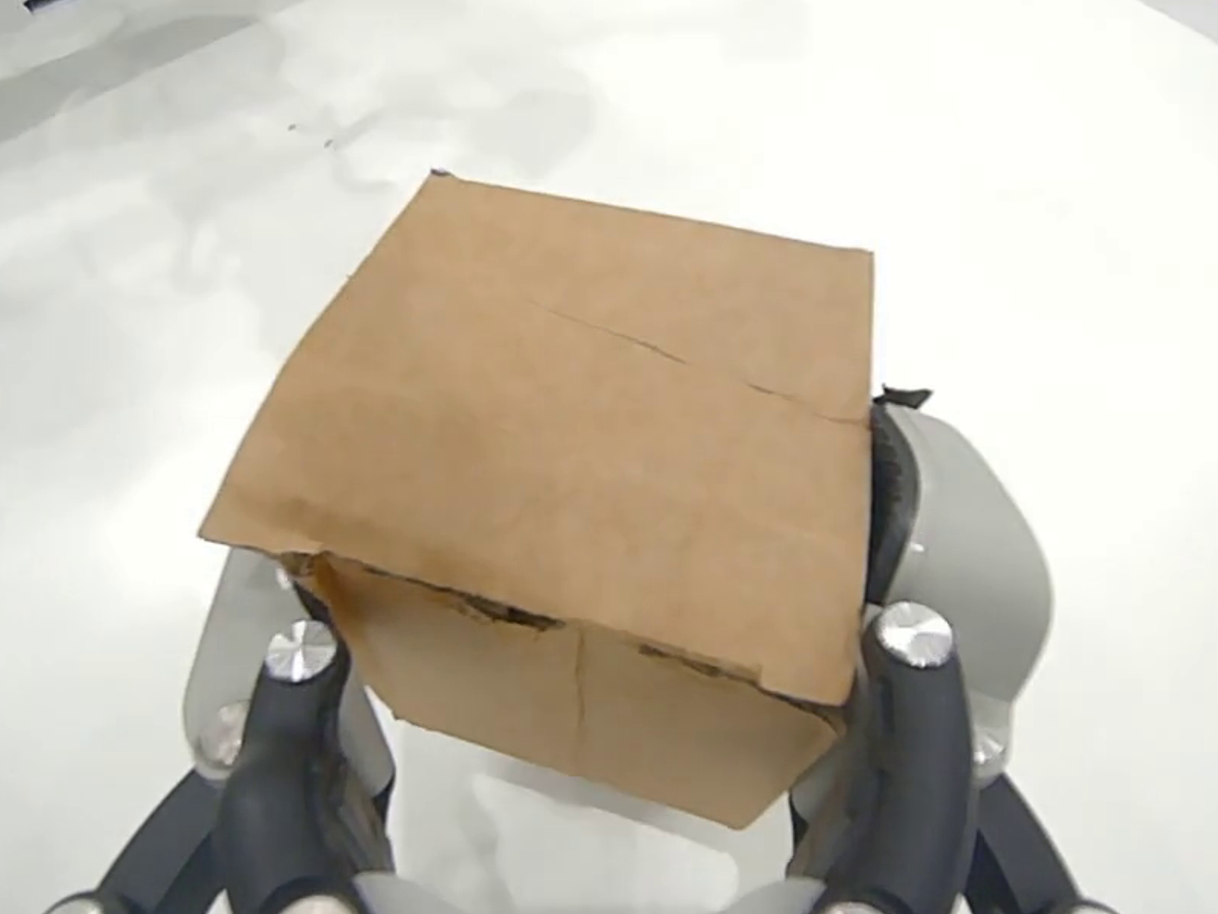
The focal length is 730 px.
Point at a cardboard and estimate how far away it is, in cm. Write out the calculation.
Position in the image: (563, 457)
Edge pixels: (277, 381), (864, 559)
Span in the image = √((864 − 277)² + (559 − 381)²) = 613 px
True span ≈ 7.9 cm
Distance = focal length × true span ÷ span in the image = 730 × 7.9 ÷ 613 = 9.4 cm
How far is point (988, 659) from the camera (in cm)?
8.2
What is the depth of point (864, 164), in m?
0.271
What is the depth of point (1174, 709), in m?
0.172
